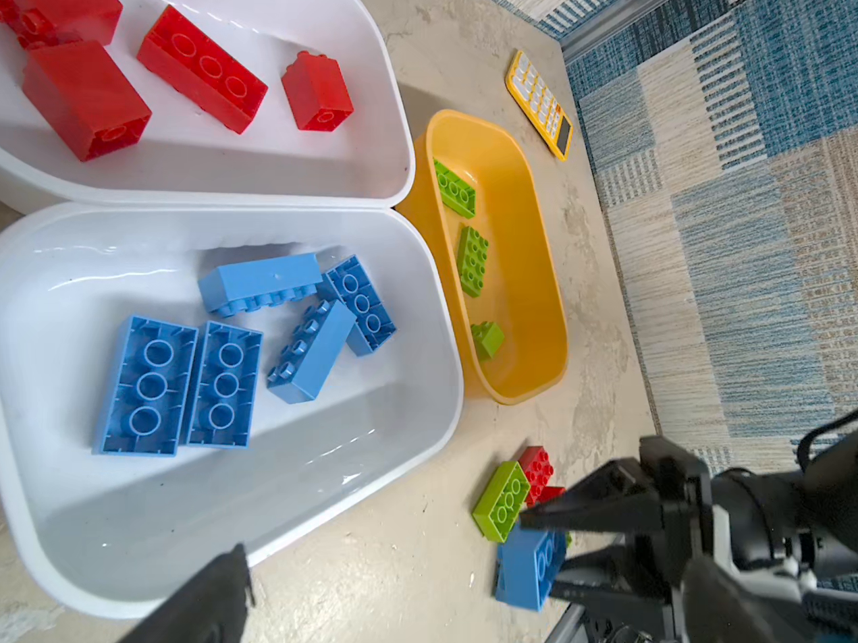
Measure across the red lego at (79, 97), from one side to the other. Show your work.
Physical size ≈ 4.2 cm
Edge pixels: (48, 122), (119, 68)
Size in pixels = √((119 − 48)² + (122 − 68)²) = 89 px
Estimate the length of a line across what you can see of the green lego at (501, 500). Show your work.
Physical size ≈ 7.0 cm
Edge pixels: (484, 535), (519, 466)
Size in pixels = √((519 − 484)² + (535 − 466)²) = 77 px
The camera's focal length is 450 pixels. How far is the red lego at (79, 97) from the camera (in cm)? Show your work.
Distance from the camera = focal length × physical size ÷ size in pixels = 450 × 4.2 ÷ 89 = 21.2 cm
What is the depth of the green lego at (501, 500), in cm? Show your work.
Distance from the camera = focal length × physical size ÷ size in pixels = 450 × 7.0 ÷ 77 = 40.9 cm
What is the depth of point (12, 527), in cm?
15.4
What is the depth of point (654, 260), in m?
0.801
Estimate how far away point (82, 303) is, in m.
0.228
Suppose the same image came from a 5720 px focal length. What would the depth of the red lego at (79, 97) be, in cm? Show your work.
Distance from the camera = focal length × physical size ÷ size in pixels = 5720 × 4.2 ÷ 89 = 269.9 cm
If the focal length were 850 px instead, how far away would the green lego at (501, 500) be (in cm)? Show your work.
Distance from the camera = focal length × physical size ÷ size in pixels = 850 × 7.0 ÷ 77 = 77.3 cm
